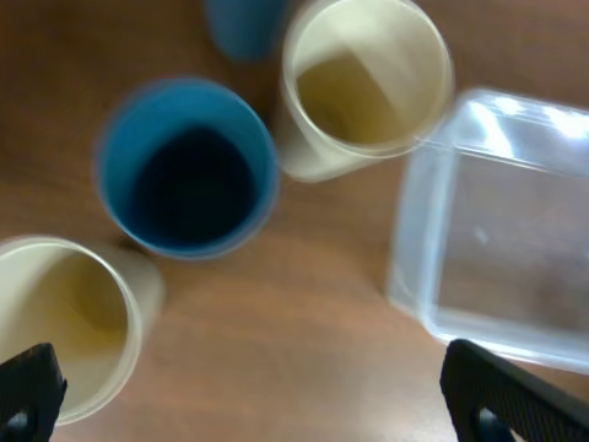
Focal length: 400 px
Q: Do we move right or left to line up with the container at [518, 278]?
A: right
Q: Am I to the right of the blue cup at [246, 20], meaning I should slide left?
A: yes
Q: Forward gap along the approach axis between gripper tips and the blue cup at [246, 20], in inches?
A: 13.9 in
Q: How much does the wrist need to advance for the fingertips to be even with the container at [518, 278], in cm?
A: 25.7 cm
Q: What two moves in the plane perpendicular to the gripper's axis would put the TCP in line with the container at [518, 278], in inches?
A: right by 10.2 in and down by 5.9 in
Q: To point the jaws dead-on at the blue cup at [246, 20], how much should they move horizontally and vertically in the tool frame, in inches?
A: left by 0.4 in and up by 3.1 in
